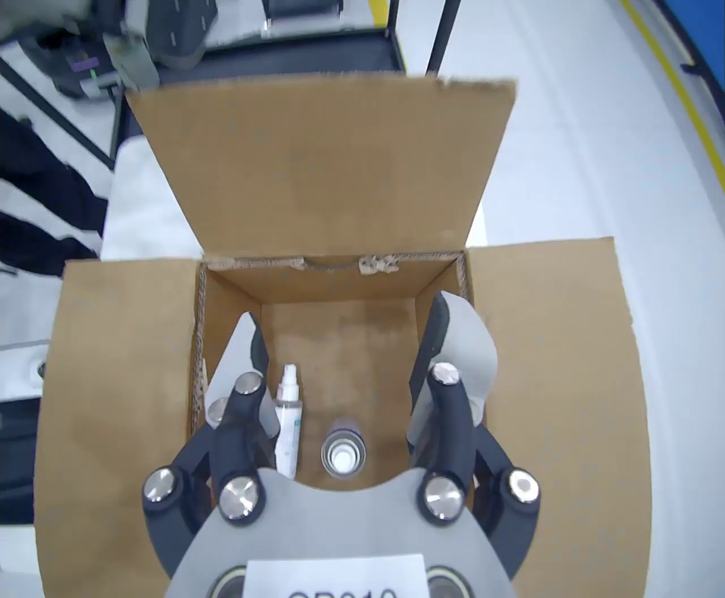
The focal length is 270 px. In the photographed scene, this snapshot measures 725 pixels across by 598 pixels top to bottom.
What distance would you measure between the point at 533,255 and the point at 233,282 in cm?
27.9

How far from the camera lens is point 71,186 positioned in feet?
2.251

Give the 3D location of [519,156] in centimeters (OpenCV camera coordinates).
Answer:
(70.0, -59.9, 110.6)

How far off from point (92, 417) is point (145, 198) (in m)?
0.348

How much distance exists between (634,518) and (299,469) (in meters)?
0.323

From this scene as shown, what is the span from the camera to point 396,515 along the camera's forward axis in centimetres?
5.4

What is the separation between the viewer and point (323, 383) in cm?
35.5

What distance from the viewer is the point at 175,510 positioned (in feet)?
0.205

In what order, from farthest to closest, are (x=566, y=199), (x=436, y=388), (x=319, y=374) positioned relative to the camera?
1. (x=566, y=199)
2. (x=319, y=374)
3. (x=436, y=388)

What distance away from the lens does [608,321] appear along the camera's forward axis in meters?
0.201

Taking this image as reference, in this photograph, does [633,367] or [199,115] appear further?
[633,367]

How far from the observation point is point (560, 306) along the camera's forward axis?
0.211m

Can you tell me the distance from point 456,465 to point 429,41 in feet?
5.589

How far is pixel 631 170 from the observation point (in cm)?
111.4

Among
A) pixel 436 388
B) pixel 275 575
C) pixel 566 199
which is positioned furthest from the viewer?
pixel 566 199

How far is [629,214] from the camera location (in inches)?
42.34

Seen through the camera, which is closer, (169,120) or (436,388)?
(436,388)

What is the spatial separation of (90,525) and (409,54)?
1672 mm

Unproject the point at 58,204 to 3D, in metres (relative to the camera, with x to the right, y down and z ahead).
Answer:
(-0.795, -0.255, 0.678)

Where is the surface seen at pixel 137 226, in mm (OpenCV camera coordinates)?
(-330, -109, 404)

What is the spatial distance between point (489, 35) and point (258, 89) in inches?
69.05

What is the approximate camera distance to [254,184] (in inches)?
7.12

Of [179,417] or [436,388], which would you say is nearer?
[436,388]
